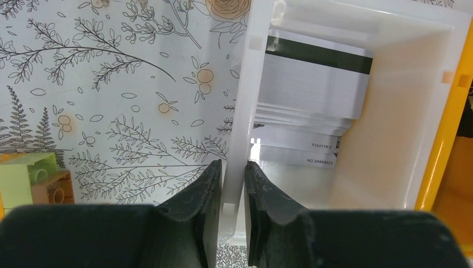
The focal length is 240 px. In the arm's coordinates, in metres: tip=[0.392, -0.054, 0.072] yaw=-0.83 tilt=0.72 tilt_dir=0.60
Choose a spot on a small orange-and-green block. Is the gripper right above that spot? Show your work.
Small orange-and-green block: at (27, 184)
Spot straight below the gripper: (234, 166)
Error right in the image: about -0.140 m
Error up in the image: about -0.017 m
Image right, in the arm's axes = (cos(yaw), sin(yaw)) = (cos(-0.83), sin(-0.83)) = (0.675, -0.738)
Image up, in the arm's axes = (-sin(yaw), cos(yaw)) = (0.738, 0.675)
Move = error right * image right + error up * image up = -0.140 * (0.675, -0.738) + (-0.017) * (0.738, 0.675) = (-0.107, 0.092) m
Goal = tip + move = (0.392, -0.054) + (-0.107, 0.092) = (0.285, 0.038) m
Distance to move = sqrt((-0.107)^2 + 0.092^2) = 0.141 m
Lined up (within 0.02 m)? 0.141 >= 0.02, so no
